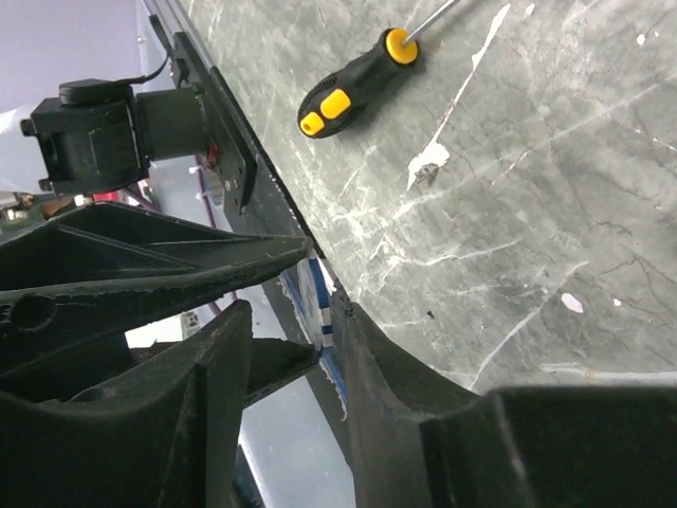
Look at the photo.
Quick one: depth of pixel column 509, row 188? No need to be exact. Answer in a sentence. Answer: The distance between the lens and pixel column 509, row 188 is 0.17 m.
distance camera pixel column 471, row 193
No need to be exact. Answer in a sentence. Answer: The range from the camera to pixel column 471, row 193 is 0.19 m.
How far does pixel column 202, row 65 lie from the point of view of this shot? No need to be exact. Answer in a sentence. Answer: The depth of pixel column 202, row 65 is 0.43 m.
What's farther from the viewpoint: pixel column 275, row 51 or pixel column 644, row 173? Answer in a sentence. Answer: Between pixel column 644, row 173 and pixel column 275, row 51, the one that lies farther from the camera is pixel column 275, row 51.
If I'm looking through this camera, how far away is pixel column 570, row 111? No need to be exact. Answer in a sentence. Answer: By my estimate, pixel column 570, row 111 is 0.14 m from the camera.
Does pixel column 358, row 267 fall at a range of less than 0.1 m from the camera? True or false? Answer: false
